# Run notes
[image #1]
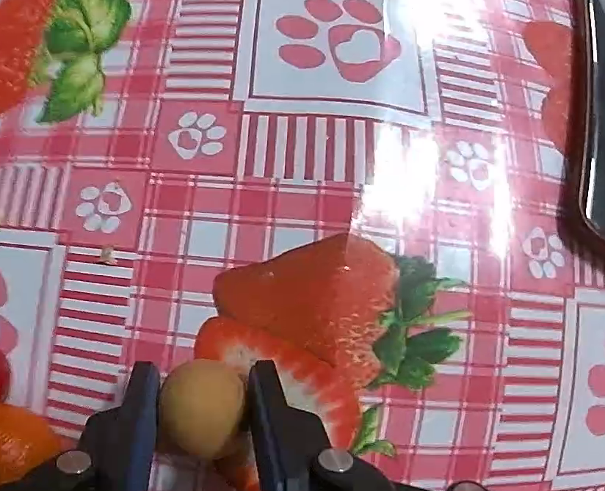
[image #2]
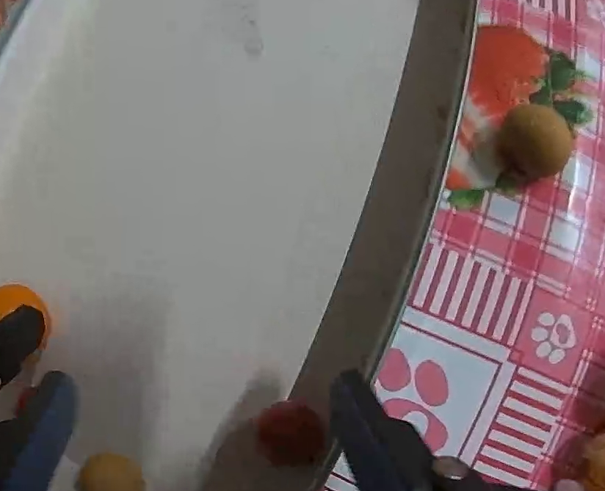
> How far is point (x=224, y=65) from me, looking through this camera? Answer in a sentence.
The distance between the camera and point (x=224, y=65) comes out to 18.5 cm.
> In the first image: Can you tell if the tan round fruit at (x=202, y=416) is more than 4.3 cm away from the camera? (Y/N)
Y.
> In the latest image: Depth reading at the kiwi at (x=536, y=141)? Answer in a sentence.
The depth of the kiwi at (x=536, y=141) is 14.3 cm.
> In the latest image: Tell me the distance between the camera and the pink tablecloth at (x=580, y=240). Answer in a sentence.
From the lens, the pink tablecloth at (x=580, y=240) is about 15.3 cm away.
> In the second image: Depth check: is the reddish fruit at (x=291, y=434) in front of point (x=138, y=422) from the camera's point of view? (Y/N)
Y.
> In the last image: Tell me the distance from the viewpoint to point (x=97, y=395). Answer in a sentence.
The distance between the camera and point (x=97, y=395) comes out to 17.2 cm.
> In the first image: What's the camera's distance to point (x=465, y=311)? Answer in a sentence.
The distance from the camera to point (x=465, y=311) is 14.2 cm.
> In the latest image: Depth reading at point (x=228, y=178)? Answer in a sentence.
The distance between the camera and point (x=228, y=178) comes out to 17.6 cm.
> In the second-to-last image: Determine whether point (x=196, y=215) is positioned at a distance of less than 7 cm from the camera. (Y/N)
N.
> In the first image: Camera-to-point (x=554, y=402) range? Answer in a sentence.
The estimated depth of point (x=554, y=402) from the camera is 13.7 cm.
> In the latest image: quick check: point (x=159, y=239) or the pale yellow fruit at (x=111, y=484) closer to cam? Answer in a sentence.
Out of point (x=159, y=239) and the pale yellow fruit at (x=111, y=484), closest to the camera is the pale yellow fruit at (x=111, y=484).
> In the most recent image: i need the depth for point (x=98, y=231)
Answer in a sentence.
The depth of point (x=98, y=231) is 18.3 cm.
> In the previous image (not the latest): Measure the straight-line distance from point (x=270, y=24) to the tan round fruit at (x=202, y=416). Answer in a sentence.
The distance from point (x=270, y=24) to the tan round fruit at (x=202, y=416) is 14.3 cm.
